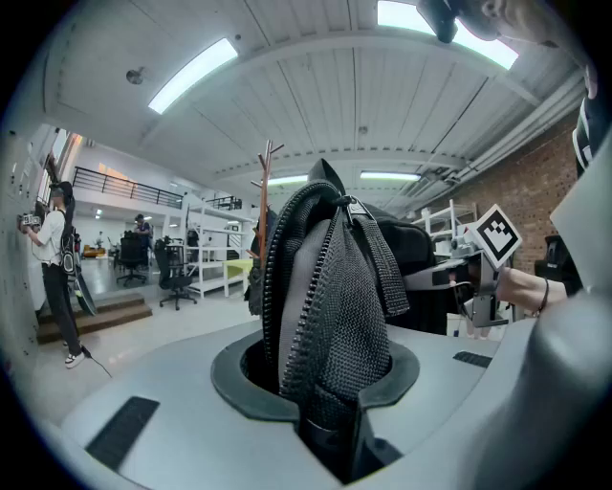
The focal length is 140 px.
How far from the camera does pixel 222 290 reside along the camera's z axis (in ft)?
9.881

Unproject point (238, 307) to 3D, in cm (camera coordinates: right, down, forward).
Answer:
(-125.4, 111.9, 228.8)

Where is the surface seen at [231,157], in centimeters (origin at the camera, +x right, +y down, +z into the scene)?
(-161.9, -181.9, 253.6)

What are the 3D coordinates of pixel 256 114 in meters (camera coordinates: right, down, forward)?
(-0.734, -1.812, 1.539)

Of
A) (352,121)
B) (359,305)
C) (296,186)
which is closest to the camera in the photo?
(359,305)

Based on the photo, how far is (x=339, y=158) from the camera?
8.055 feet

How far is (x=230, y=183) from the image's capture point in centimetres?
355.3

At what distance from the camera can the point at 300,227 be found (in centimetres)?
8.6

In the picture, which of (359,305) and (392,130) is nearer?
(359,305)

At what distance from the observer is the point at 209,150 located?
218.8 centimetres

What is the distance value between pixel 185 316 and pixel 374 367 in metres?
2.736

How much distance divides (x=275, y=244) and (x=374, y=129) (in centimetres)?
264.1

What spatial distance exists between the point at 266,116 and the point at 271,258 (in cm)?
243.6

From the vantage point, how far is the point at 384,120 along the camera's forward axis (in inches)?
60.17

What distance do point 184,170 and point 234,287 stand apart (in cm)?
323.6

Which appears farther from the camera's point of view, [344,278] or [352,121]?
[352,121]

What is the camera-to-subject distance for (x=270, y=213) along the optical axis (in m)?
0.759

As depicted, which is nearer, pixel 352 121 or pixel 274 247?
pixel 274 247

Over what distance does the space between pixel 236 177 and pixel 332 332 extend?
397.6 cm

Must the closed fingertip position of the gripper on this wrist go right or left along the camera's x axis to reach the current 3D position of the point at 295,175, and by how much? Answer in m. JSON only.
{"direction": "left", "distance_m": 0.313}

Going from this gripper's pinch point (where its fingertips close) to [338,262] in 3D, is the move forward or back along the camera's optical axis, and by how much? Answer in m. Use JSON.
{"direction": "back", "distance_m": 0.035}

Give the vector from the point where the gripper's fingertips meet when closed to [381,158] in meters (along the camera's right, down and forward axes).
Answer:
(1.307, -1.642, 2.165)

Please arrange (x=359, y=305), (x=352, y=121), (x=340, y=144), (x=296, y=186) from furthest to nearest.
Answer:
(x=296, y=186)
(x=340, y=144)
(x=352, y=121)
(x=359, y=305)

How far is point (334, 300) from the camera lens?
66 millimetres

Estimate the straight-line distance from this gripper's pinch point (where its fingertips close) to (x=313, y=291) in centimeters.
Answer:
5.4

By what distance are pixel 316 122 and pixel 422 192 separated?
320.8 cm

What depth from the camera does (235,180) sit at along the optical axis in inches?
134.07
